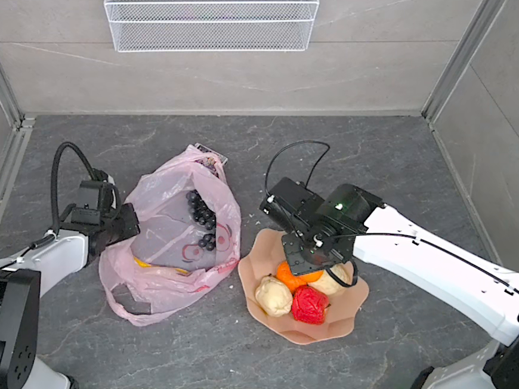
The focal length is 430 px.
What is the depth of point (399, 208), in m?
1.041
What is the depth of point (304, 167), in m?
1.114
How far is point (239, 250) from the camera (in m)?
0.894
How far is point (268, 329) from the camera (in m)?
0.809
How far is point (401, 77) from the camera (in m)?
1.180
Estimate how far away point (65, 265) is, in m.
0.616
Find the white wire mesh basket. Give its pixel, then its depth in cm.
(139, 20), 95.5 cm
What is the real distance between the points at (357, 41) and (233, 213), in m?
0.550
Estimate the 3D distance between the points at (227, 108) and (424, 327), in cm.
72.4
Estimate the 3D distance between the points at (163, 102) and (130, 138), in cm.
14.5
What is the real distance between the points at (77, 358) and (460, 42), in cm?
113.4
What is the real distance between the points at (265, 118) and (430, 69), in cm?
45.1
